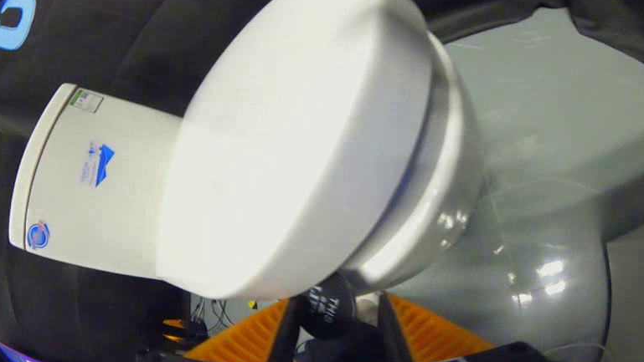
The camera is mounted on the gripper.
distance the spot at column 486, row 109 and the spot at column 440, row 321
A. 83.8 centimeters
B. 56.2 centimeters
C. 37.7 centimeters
C
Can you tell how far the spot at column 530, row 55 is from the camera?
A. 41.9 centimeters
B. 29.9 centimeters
B
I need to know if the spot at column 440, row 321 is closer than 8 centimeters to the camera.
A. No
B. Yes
A
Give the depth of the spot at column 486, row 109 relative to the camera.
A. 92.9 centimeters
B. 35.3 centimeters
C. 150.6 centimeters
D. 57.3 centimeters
B
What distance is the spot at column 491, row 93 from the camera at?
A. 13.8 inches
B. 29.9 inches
A
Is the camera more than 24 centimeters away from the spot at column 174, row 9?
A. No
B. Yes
B
